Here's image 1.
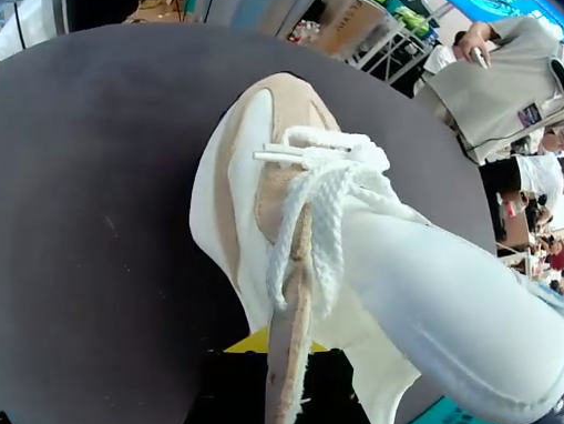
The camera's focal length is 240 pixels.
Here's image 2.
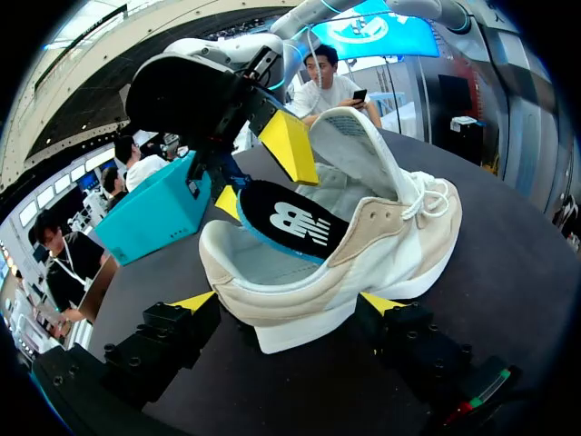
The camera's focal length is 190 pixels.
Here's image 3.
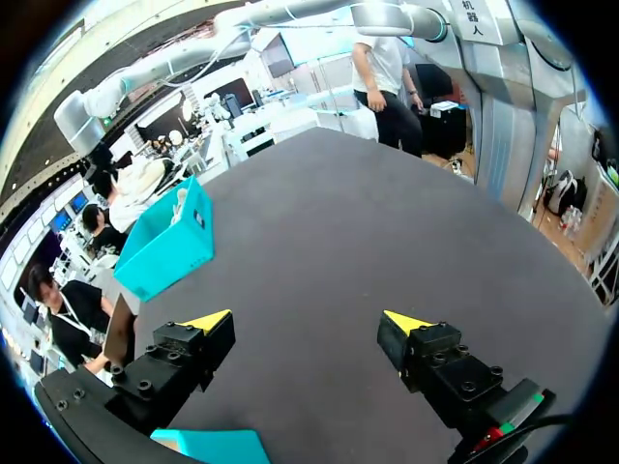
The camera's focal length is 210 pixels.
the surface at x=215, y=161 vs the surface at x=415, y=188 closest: the surface at x=415, y=188
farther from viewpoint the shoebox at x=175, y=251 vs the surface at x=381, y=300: the shoebox at x=175, y=251
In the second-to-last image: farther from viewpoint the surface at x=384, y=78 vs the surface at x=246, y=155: the surface at x=384, y=78
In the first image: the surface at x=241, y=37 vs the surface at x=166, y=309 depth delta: 13.8 cm
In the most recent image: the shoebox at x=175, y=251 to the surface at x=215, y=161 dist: 242.1 cm
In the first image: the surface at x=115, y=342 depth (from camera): 13.1 cm
